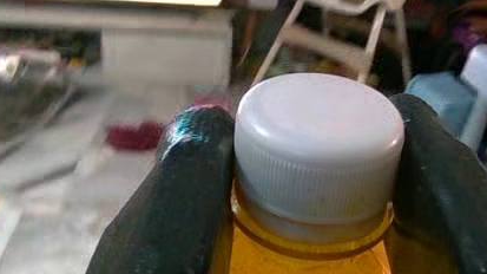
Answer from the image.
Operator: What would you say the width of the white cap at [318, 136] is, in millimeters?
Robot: Around 25 mm
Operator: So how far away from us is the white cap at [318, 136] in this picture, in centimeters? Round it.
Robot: Around 7 cm
